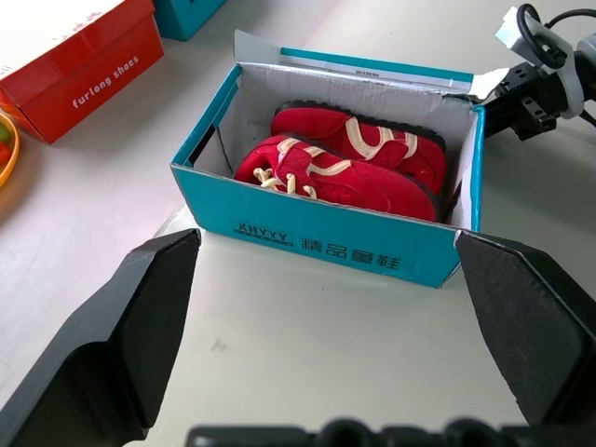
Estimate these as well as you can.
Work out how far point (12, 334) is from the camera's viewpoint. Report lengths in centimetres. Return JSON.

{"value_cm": 29.9}

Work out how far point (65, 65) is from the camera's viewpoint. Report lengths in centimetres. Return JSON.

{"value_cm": 39.1}

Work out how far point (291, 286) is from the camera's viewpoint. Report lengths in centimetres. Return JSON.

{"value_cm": 31.0}

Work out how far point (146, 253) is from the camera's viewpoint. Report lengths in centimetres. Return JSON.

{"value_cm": 7.8}

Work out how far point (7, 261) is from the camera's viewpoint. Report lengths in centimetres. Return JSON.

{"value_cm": 33.9}

